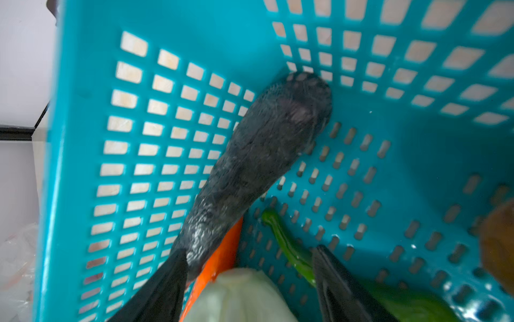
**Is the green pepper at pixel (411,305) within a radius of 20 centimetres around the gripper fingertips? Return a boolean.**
True

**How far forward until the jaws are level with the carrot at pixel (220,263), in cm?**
2.3

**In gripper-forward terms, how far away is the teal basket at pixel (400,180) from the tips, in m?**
0.017

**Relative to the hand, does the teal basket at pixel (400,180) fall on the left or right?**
right

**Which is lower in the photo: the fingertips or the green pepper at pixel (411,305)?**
The green pepper at pixel (411,305)

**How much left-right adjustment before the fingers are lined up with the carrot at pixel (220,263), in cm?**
left 2.0

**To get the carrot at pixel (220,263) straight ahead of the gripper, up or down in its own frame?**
down

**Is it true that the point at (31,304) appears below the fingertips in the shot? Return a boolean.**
True

